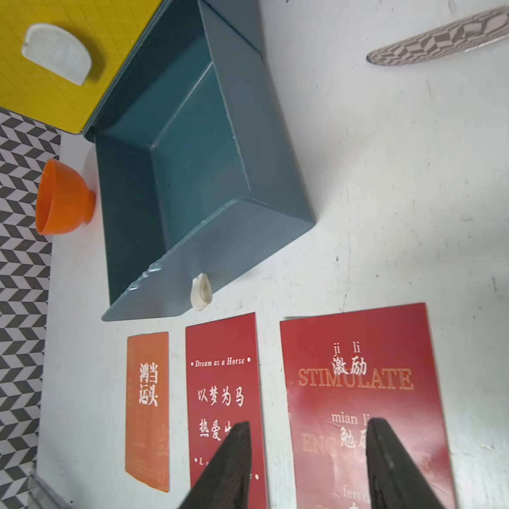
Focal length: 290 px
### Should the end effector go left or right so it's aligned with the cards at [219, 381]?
Left

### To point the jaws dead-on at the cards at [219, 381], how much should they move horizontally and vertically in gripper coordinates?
57 millimeters left, 100 millimeters down

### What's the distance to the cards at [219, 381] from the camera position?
About 238 millimeters

